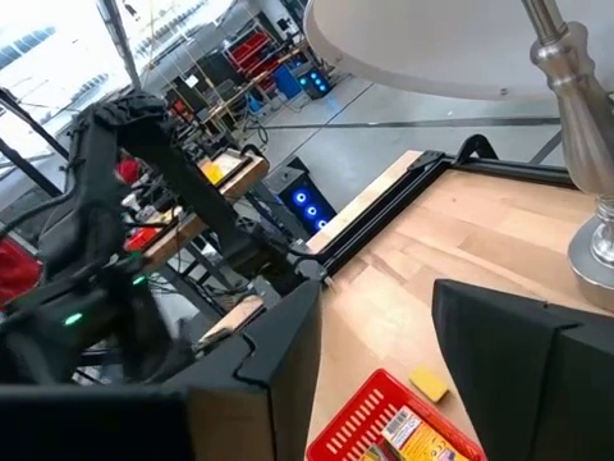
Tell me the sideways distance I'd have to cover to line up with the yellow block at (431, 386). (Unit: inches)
That's 3.3 inches to the right.
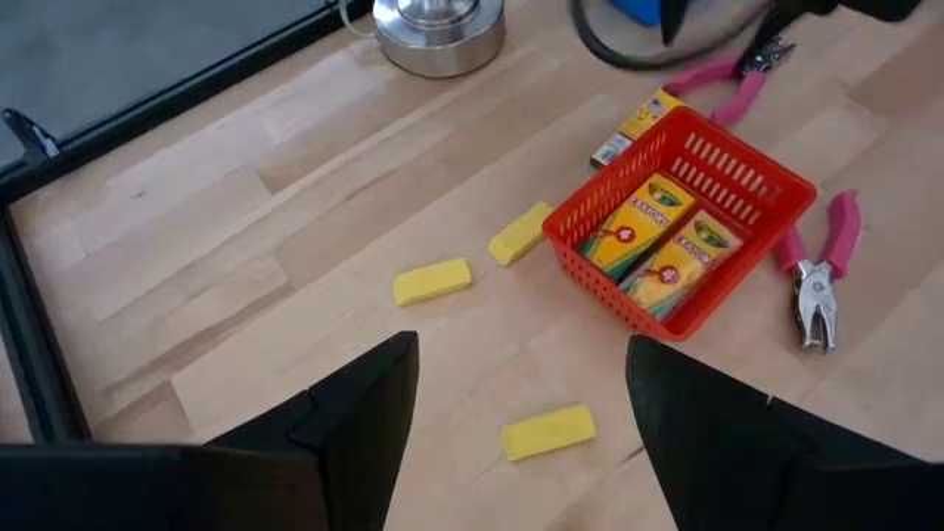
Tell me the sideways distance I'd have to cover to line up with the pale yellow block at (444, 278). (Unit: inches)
That's 1.4 inches to the left.
